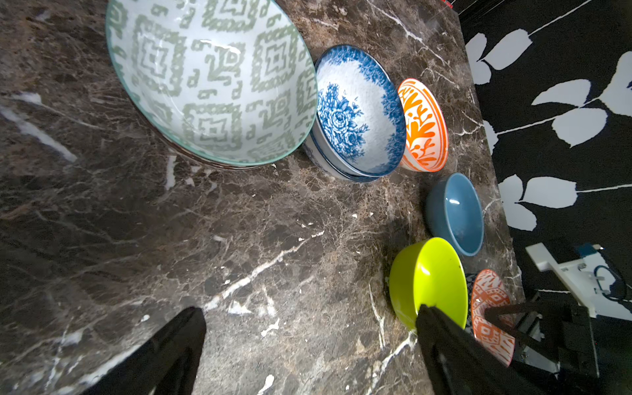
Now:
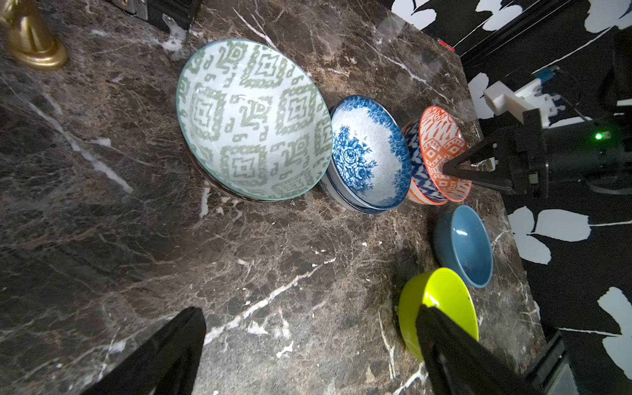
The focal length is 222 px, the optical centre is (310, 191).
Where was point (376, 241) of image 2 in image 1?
[367, 212]
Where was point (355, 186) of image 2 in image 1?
[345, 153]
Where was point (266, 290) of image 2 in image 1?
[248, 267]
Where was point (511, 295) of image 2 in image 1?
[497, 261]
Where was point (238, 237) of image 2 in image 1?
[213, 211]
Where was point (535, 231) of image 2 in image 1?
[523, 199]
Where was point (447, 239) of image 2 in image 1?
[440, 209]
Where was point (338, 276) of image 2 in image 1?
[326, 249]
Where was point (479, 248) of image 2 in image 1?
[471, 217]
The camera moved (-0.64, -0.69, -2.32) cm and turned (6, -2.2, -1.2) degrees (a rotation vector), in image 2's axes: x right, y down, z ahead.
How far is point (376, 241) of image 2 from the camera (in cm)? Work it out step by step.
Same point in image 1: (367, 212)
Lens distortion: small
Without the rotation = (367, 212) rotated by (-6, 2.2, 1.2) degrees = (376, 237)
Disparity in y = 237 - 241 = -4 px, too small to triangulate
Estimated depth ≈ 29.5 cm
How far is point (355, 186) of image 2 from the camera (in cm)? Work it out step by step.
Same point in image 1: (345, 153)
Lens distortion: small
Without the rotation = (345, 153) rotated by (-6, 2.2, 1.2) degrees = (354, 177)
Disparity in y = 177 - 186 = -9 px, too small to triangulate
Estimated depth ≈ 26.3 cm
